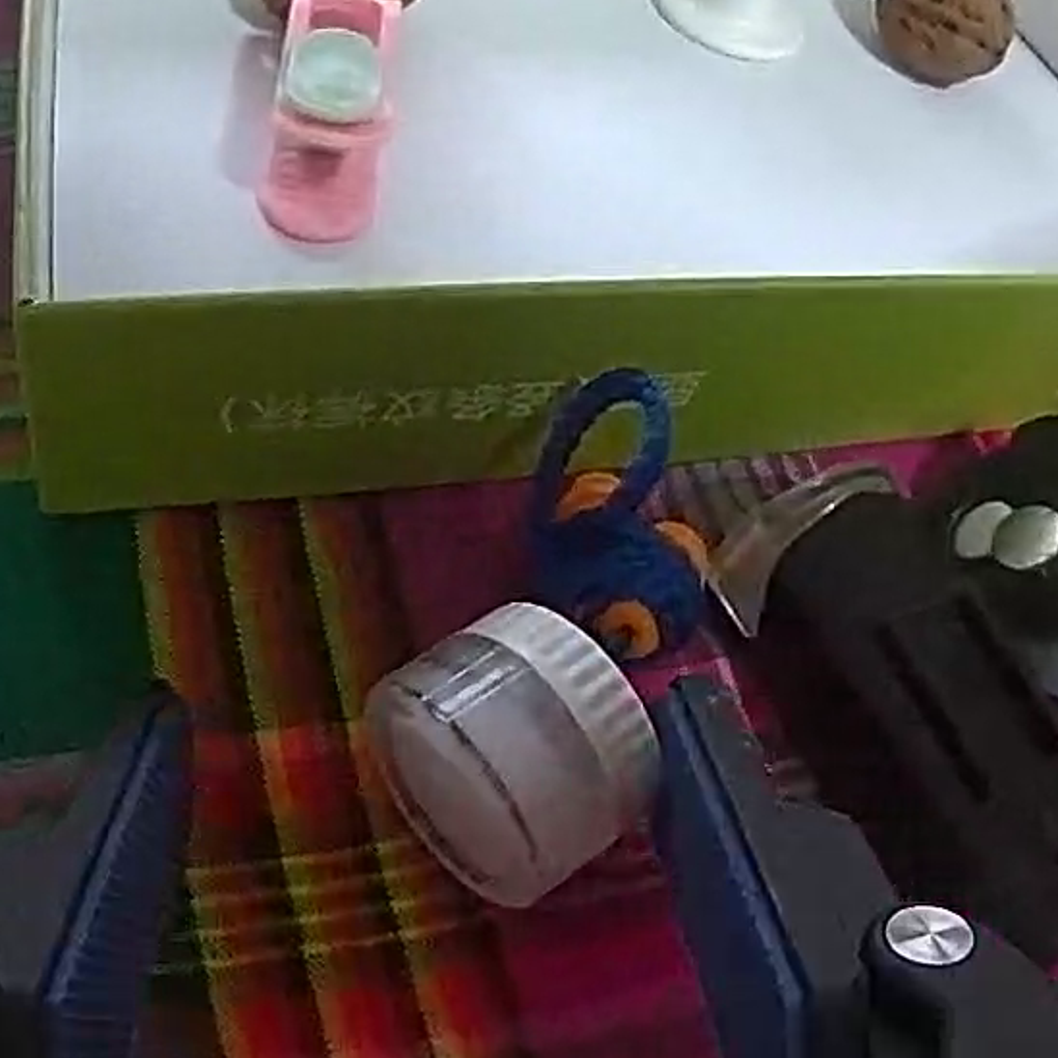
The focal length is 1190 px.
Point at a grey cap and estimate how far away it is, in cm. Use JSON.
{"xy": [514, 775], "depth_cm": 10.6}
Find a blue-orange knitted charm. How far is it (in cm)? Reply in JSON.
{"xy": [607, 520], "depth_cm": 13.4}
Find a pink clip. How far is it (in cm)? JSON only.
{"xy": [327, 112], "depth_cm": 16.4}
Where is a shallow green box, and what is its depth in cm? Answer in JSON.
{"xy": [607, 410], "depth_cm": 13.7}
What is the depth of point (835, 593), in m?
0.13
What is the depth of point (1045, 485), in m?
0.15
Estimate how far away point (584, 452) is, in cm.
14.1
